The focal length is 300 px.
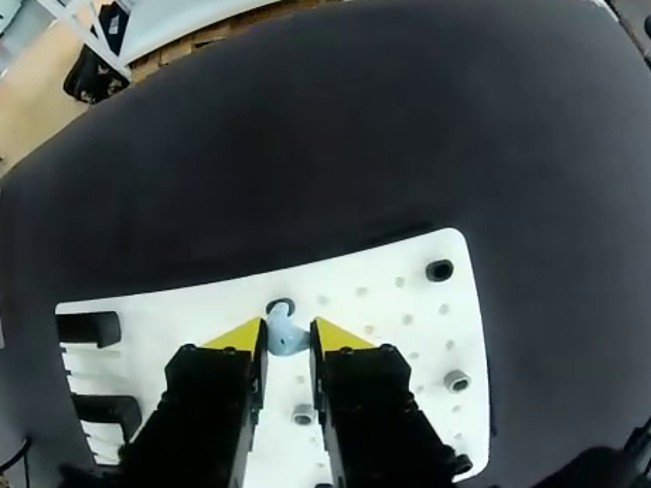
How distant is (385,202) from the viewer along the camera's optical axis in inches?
6.26

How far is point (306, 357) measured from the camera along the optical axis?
149 mm

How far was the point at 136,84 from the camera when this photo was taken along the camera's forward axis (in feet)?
0.634

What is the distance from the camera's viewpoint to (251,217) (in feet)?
0.543

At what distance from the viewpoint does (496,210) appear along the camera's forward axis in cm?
15.2

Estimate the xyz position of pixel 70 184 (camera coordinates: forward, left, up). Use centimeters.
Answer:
(18.7, 22.2, 4.6)

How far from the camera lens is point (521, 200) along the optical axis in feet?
0.495

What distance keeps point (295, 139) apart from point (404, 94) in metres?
0.075

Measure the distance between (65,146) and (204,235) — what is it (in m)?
0.197

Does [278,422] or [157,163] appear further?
[157,163]

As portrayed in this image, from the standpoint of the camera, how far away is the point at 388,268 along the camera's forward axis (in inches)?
5.89

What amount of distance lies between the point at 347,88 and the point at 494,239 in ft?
0.417

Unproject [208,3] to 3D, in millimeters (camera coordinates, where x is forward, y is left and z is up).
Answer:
(931, 498, 1061)

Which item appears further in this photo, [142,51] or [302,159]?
[142,51]

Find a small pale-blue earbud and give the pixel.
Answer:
[283, 331]

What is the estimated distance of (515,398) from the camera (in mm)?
137

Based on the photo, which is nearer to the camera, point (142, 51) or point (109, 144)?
point (109, 144)

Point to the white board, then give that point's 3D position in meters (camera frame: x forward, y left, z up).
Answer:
(408, 296), at (0.147, -0.042, -0.027)

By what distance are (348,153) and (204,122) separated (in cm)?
9.9
